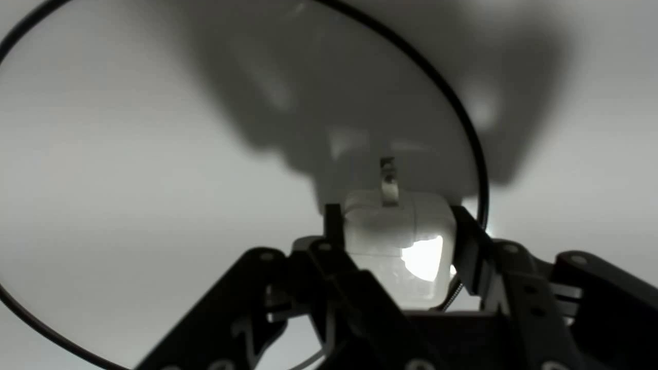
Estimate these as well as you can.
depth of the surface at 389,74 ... 16 cm
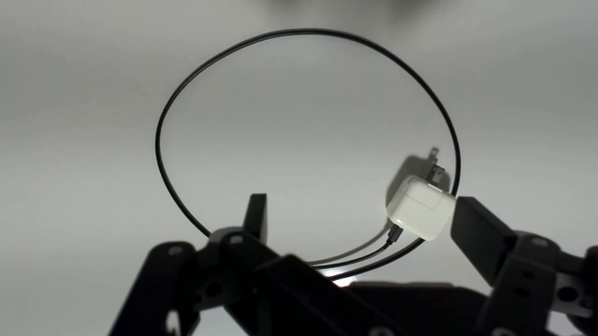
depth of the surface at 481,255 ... 14 cm
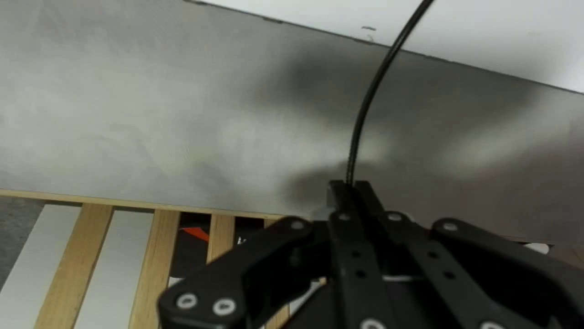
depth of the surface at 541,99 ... 21 cm
